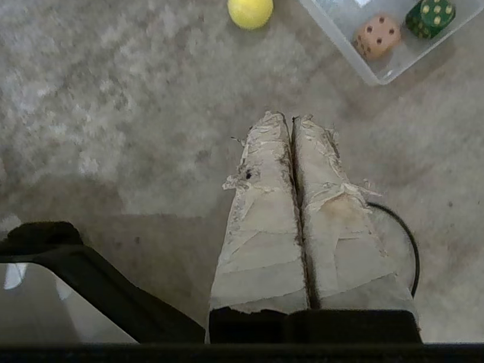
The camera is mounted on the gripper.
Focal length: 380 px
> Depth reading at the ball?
53.8 centimetres
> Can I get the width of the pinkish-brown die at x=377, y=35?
6.3 centimetres
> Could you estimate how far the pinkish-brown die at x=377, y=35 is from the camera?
53.0 centimetres
